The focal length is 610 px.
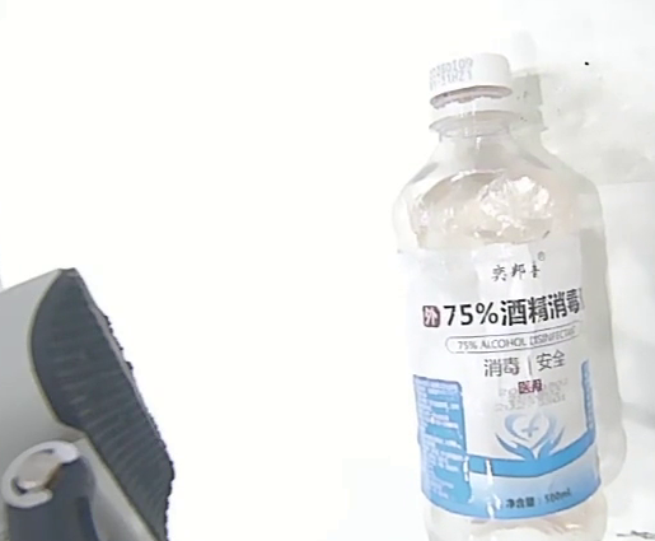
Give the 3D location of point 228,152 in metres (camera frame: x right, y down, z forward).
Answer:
(-0.047, -0.057, 0.301)

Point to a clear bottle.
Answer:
(506, 323)

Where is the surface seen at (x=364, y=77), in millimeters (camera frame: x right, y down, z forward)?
(16, -83, 263)

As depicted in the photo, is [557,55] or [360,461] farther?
[360,461]

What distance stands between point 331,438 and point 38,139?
0.235m

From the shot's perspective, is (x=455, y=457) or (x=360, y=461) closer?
(x=455, y=457)

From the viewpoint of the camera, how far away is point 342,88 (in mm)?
268

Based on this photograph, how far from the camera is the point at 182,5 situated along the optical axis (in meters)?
0.305

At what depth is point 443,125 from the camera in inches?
8.18

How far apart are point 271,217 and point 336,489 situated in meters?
0.135

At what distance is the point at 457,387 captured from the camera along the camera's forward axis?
0.194 m

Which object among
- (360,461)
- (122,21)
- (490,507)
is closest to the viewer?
(490,507)

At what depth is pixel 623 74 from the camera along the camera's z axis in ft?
0.700

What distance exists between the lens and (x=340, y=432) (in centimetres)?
28.8

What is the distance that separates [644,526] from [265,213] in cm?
21.5

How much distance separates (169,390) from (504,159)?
0.727ft

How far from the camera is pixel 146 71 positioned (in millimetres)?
319

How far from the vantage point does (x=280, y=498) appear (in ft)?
1.017
